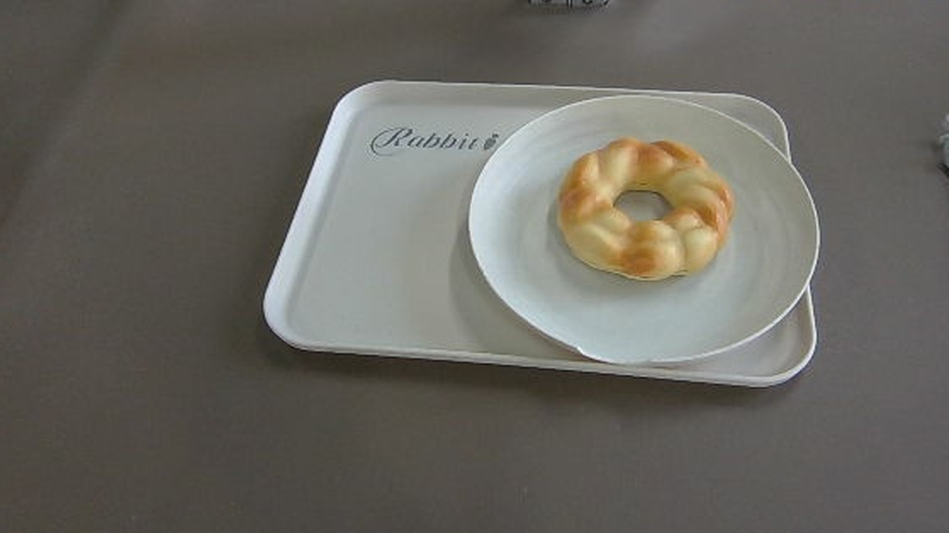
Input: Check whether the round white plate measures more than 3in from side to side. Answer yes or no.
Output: yes
